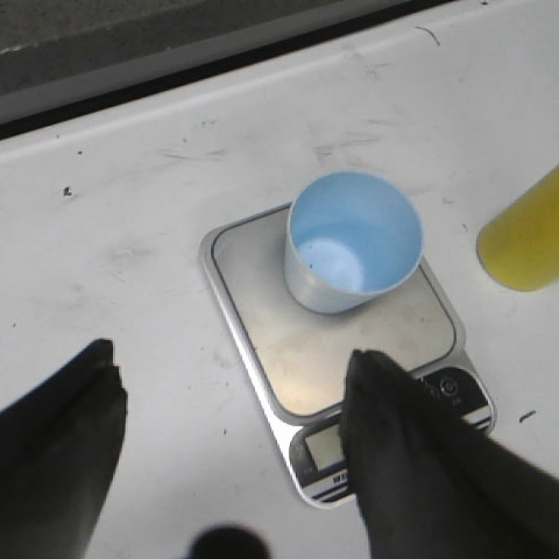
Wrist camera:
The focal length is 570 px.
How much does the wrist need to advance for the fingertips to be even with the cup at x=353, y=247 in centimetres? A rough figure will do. 26 cm.
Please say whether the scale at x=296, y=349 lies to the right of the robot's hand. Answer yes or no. Yes.
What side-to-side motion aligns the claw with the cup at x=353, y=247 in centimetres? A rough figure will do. Right 7 cm.
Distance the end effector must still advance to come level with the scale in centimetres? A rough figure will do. 23 cm.
